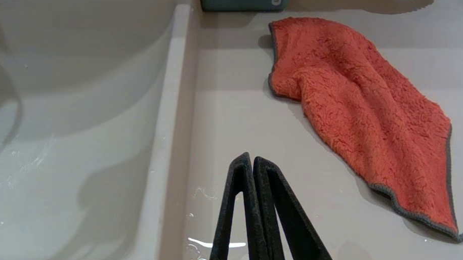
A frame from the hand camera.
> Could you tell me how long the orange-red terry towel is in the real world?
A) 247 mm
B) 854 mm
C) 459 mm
A
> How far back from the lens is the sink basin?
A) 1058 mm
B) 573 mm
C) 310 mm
C
